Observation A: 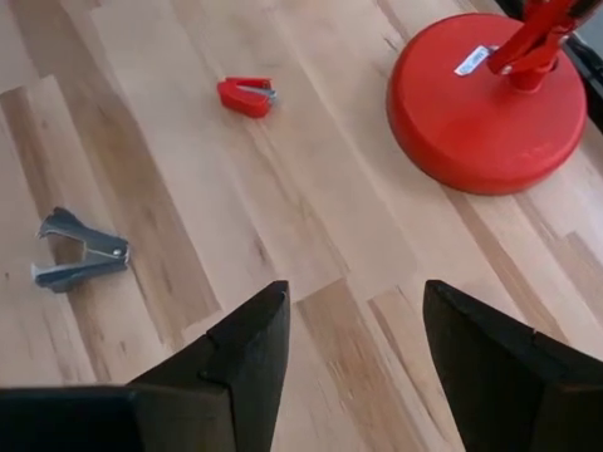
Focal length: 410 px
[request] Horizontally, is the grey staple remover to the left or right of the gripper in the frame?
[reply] Left.
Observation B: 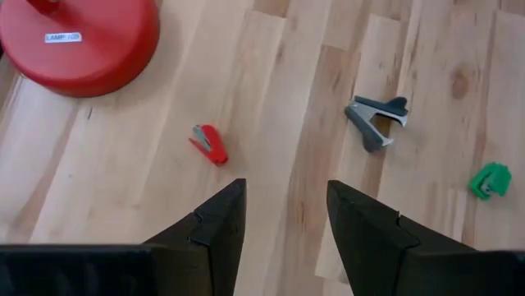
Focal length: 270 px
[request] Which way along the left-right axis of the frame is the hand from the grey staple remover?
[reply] Left.
